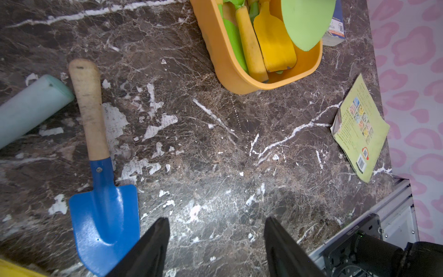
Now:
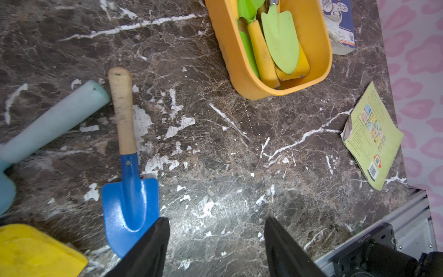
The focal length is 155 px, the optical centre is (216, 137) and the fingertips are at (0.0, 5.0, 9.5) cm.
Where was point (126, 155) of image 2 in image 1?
[97, 161]
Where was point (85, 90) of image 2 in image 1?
[38, 87]
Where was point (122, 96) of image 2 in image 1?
[87, 93]
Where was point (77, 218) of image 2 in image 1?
[41, 236]
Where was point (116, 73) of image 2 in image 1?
[77, 66]
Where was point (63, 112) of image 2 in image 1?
[12, 114]
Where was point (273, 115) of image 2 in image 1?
[263, 110]
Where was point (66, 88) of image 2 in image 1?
[18, 84]
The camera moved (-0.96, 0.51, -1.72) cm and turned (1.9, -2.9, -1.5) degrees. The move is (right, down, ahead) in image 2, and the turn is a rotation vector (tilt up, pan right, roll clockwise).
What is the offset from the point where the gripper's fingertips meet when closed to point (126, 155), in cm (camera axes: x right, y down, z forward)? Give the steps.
In image 1: (97, 161)
Lens distortion: small
Without the rotation = (97, 161) rotated by (-1.9, 2.9, 1.5) degrees = (108, 162)
Parallax in x = 108 - 126 = -18 px
Pixels from centre = 108 - 216 = -108 px
Depth = (focal length * move right - pixels from centre * move ahead) / parallax = (155 * (-0.96) - (-108) * (-1.72)) / (-18) = (-148.8 - 185.76) / (-18) = -334.56 / (-18) = 18.6 cm
Right of the camera ≈ -10.7 cm
Down from the camera ≈ 2.0 cm
Offset = (right, down, depth) - fingertips = (-10.7, 2.0, 18.6) - (0.0, 5.0, 9.5) = (-10.7, -3.0, 9.1) cm
Between the fingers? no
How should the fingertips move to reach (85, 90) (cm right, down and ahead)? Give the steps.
In image 1: (38, 87)
Lens distortion: small
Without the rotation = (38, 87) rotated by (-1.9, 2.9, 1.5) degrees = (58, 91)
Parallax in x = 58 - 85 = -27 px
Pixels from centre = 58 - 216 = -158 px
Depth = (focal length * move right - pixels from centre * move ahead) / parallax = (155 * (-0.96) - (-158) * (-1.72)) / (-27) = (-148.8 - 271.76) / (-27) = -420.56 / (-27) = 15.6 cm
Right of the camera ≈ -13.2 cm
Down from the camera ≈ -4.4 cm
Offset = (right, down, depth) - fingertips = (-13.2, -4.4, 15.6) - (0.0, 5.0, 9.5) = (-13.2, -9.4, 6.1) cm
Between the fingers? no
